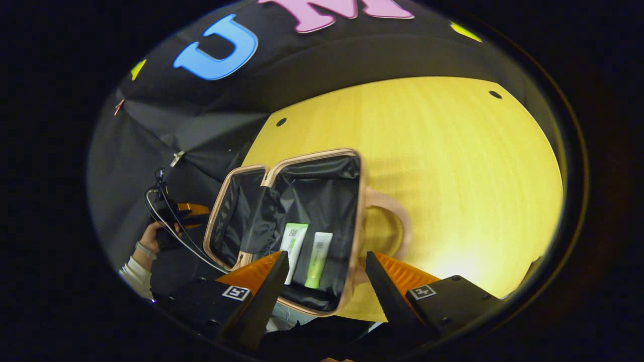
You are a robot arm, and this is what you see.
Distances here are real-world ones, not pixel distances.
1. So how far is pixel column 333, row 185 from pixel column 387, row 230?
145 mm
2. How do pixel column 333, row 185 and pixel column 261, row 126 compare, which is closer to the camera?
pixel column 333, row 185
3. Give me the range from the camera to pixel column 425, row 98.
327 mm
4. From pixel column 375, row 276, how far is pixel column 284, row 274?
79 mm
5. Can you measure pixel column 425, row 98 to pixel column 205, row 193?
997 mm
